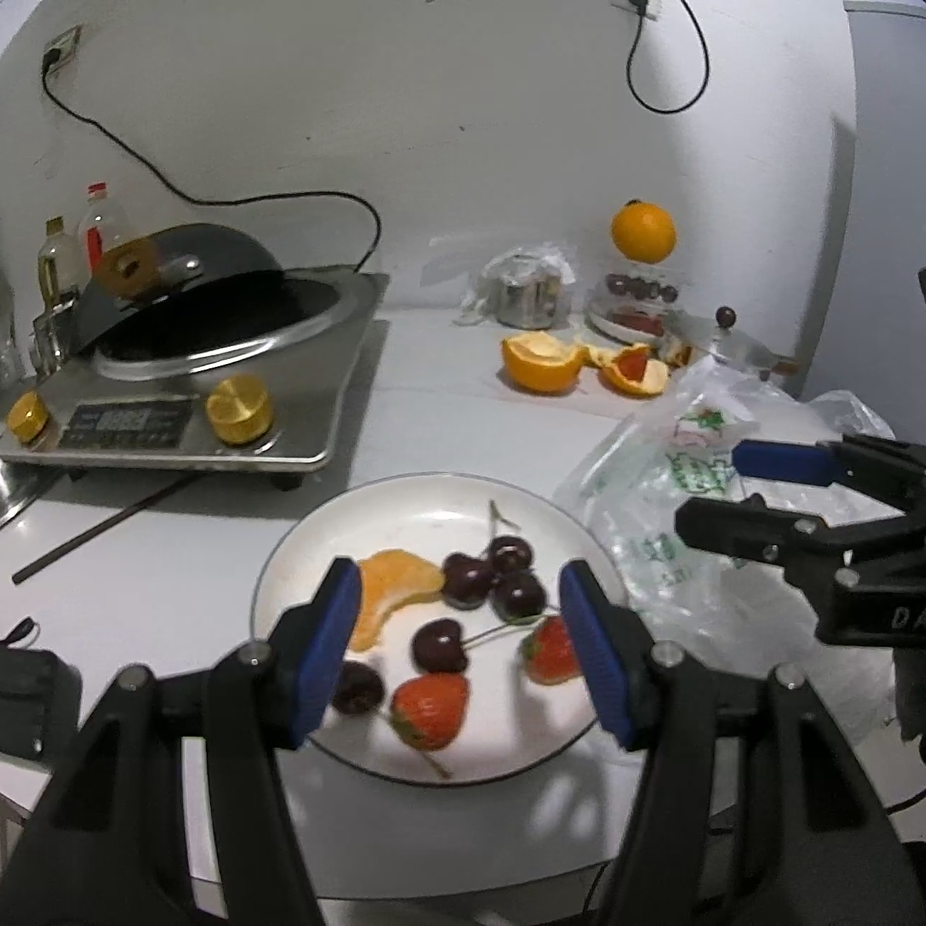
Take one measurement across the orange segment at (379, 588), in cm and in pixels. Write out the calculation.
Actual size ≈ 3.0 cm
Opposite edges: (359, 562), (395, 609)
Size in the image = √((395 − 359)² + (609 − 562)²) = 59 px
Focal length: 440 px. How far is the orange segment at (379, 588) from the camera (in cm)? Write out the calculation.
Depth = focal length × actual size ÷ size in the image = 440 × 3.0 ÷ 59 = 22.4 cm
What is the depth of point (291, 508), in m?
0.290
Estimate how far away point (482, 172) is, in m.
0.555
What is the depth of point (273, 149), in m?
0.484
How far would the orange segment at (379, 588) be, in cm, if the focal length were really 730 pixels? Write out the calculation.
Depth = focal length × actual size ÷ size in the image = 730 × 3.0 ÷ 59 = 37.1 cm
